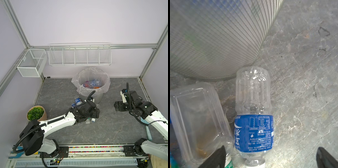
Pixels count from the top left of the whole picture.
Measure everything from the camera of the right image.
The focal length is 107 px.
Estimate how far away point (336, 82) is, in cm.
31.0
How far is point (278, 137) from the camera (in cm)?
22.4
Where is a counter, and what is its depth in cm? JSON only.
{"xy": [320, 98], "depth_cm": 27.9}
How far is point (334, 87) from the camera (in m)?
0.304
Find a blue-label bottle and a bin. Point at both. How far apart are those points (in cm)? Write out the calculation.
Blue-label bottle: pixel (254, 132), depth ~ 15.0 cm
Bin: pixel (196, 41), depth ~ 10.3 cm
Gap across the image ~ 10.9 cm
Depth gap = 15.0 - 10.3 = 4.7 cm
Distance = sqrt(gap across the image**2 + depth gap**2) = sqrt(10.9**2 + 4.7**2) = 11.9 cm
